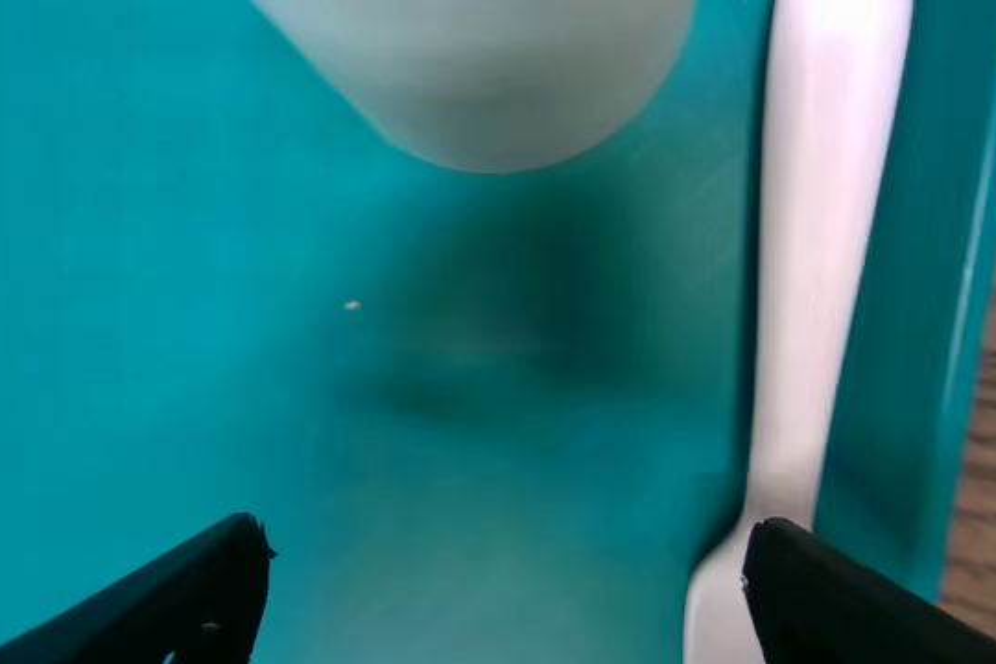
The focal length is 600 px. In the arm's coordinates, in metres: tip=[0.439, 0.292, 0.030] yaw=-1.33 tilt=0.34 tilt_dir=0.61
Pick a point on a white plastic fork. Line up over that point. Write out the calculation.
White plastic fork: at (825, 259)
Going straight down, the gripper lands at: (524, 478)
Offset right in the picture: about 0.053 m
Offset up in the picture: about 0.046 m
Picture right, in the arm's axes = (cos(yaw), sin(yaw)) = (cos(-1.33), sin(-1.33)) = (0.238, -0.971)
Picture up, in the arm's axes = (-sin(yaw), cos(yaw)) = (0.971, 0.238)
Move = offset right * picture right + offset up * picture up = 0.053 * (0.238, -0.971) + 0.046 * (0.971, 0.238) = (0.057, -0.041) m
Goal = tip + move = (0.439, 0.292) + (0.057, -0.041) = (0.496, 0.251) m
Distance to move = sqrt(0.057^2 + (-0.041)^2) = 0.070 m
Lined up already (within 0.02 m)? 0.070 >= 0.02, so no
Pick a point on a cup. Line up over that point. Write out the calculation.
Cup: at (474, 74)
Going straight down, the gripper lands at: (524, 478)
Offset right in the picture: about -0.010 m
Offset up in the picture: about 0.081 m
Picture right, in the arm's axes = (cos(yaw), sin(yaw)) = (cos(-1.33), sin(-1.33)) = (0.238, -0.971)
Picture up, in the arm's axes = (-sin(yaw), cos(yaw)) = (0.971, 0.238)
Move = offset right * picture right + offset up * picture up = -0.010 * (0.238, -0.971) + 0.081 * (0.971, 0.238) = (0.076, 0.029) m
Goal = tip + move = (0.439, 0.292) + (0.076, 0.029) = (0.515, 0.321) m
Distance to move = sqrt(0.076^2 + 0.029^2) = 0.081 m
Lined up already (within 0.02 m)? 0.081 >= 0.02, so no
